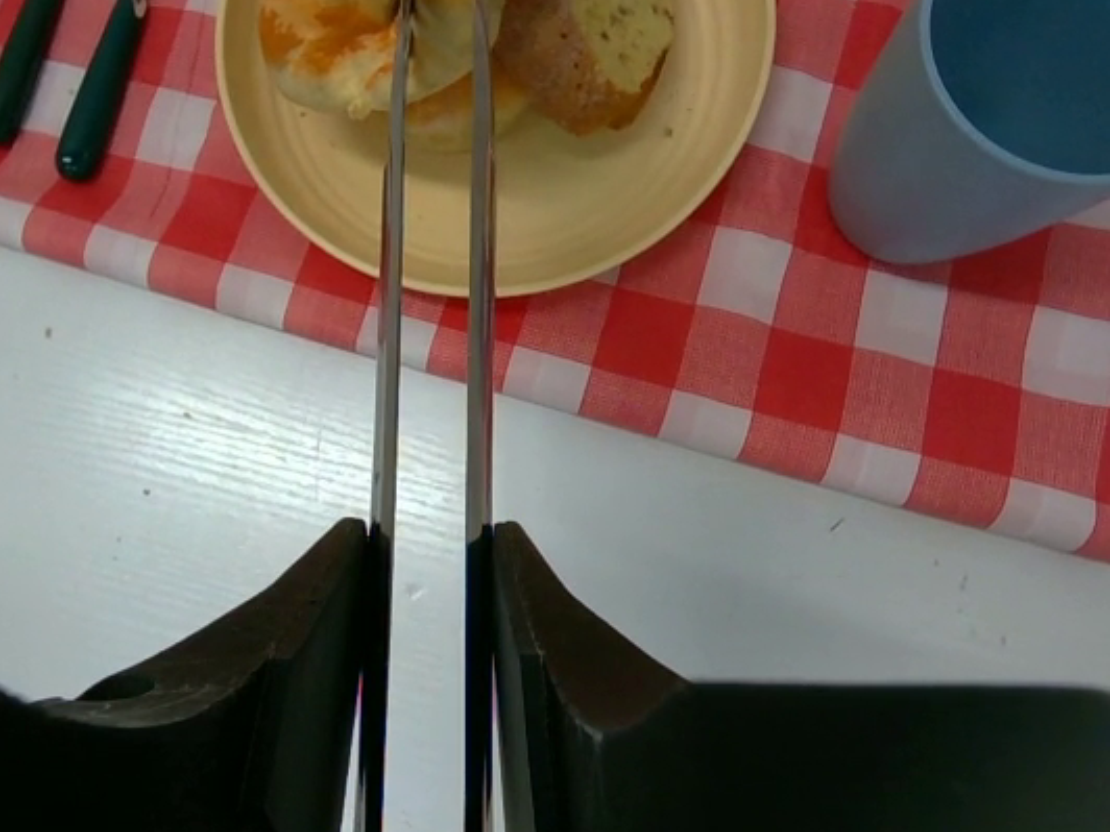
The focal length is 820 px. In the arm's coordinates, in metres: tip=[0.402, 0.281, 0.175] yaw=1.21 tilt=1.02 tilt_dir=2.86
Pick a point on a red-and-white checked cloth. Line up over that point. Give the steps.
Red-and-white checked cloth: pixel (939, 390)
Spot straight below the gripper: (500, 546)
Gap right in the image ≈ 0.153 m
Gap up in the image ≈ 0.053 m
Image right, in the arm's axes = (cos(yaw), sin(yaw)) = (cos(1.21), sin(1.21)) = (0.353, 0.936)
Image up, in the arm's axes = (-sin(yaw), cos(yaw)) = (-0.936, 0.353)
Move = gap right × image right + gap up × image up = 0.153 × (0.353, 0.936) + 0.053 × (-0.936, 0.353) = (0.004, 0.162) m
Target = tip + move = (0.402, 0.281) + (0.004, 0.162) = (0.406, 0.443) m
Length of the move = √(0.004² + 0.162²) = 0.162 m
Lined up before moving (within 0.02 m)? 0.162 ≥ 0.02, so no
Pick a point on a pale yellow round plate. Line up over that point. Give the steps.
Pale yellow round plate: pixel (583, 203)
Spot straight below the gripper: (500, 546)
Gap right in the image ≈ 0.032 m
Gap up in the image ≈ 0.124 m
Image right, in the arm's axes = (cos(yaw), sin(yaw)) = (cos(1.21), sin(1.21)) = (0.353, 0.936)
Image up, in the arm's axes = (-sin(yaw), cos(yaw)) = (-0.936, 0.353)
Move = gap right × image right + gap up × image up = 0.032 × (0.353, 0.936) + 0.124 × (-0.936, 0.353) = (-0.105, 0.074) m
Target = tip + move = (0.402, 0.281) + (-0.105, 0.074) = (0.297, 0.355) m
Length of the move = √((-0.105)² + 0.074²) = 0.128 m
Lined up before moving (within 0.02 m)? 0.128 ≥ 0.02, so no
